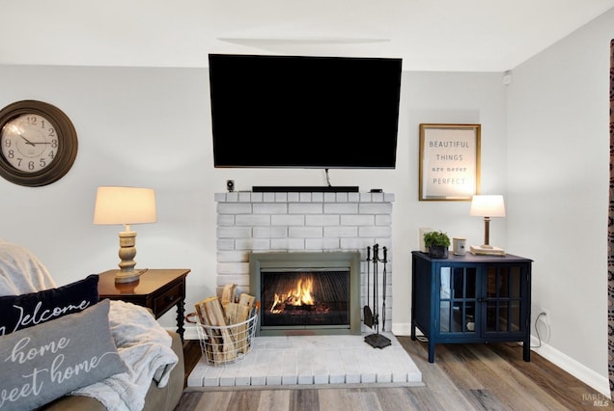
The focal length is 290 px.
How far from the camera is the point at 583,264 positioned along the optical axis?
187 cm

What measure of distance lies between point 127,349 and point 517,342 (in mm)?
2708

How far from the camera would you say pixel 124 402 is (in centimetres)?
99

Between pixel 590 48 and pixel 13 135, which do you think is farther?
pixel 13 135

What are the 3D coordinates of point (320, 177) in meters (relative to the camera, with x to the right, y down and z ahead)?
(0.11, -0.24, 2.42)

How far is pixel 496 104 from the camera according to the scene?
247 cm

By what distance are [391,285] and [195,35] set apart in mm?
2396

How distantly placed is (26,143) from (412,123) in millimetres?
3152

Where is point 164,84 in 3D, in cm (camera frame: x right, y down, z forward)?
(-118, -100, 237)

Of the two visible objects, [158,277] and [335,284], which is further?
[335,284]

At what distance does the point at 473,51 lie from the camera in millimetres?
2135

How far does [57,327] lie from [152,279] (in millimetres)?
941

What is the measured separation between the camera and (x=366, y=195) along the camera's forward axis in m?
2.34

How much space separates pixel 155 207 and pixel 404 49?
7.24ft

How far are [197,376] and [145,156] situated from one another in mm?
1715

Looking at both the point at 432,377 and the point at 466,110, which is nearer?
the point at 432,377

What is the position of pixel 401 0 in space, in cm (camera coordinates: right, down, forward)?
(53, -116, 161)

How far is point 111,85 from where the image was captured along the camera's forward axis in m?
2.35

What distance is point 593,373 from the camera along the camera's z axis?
5.86 ft

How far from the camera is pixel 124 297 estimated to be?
64.3 inches

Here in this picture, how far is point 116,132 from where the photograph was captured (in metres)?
2.35
